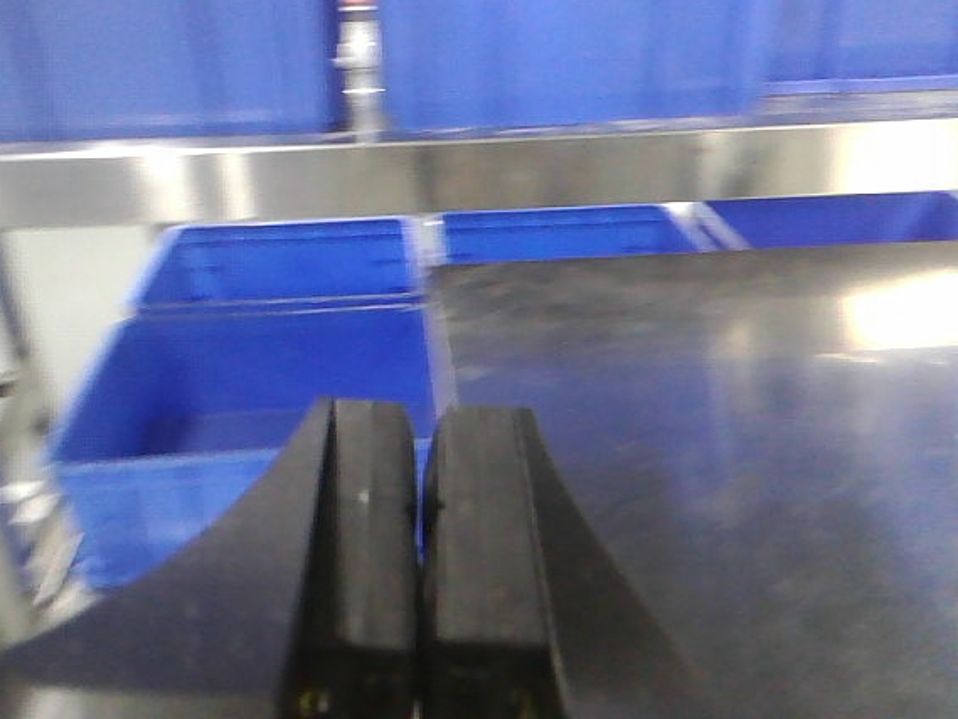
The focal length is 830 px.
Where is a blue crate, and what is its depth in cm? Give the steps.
Pixel: (522, 19)
Endpoints: (381, 25), (773, 11)
Apparent size = sqrt((773 - 381)^2 + (25 - 11)^2) = 392 px
Actual size ≈ 31.6 cm
Distance = focal length * actual size / apparent size = 830 * 31.6 / 392 = 66.9 cm
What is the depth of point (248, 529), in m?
0.085
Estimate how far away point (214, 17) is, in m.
0.654
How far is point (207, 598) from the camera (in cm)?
7.1
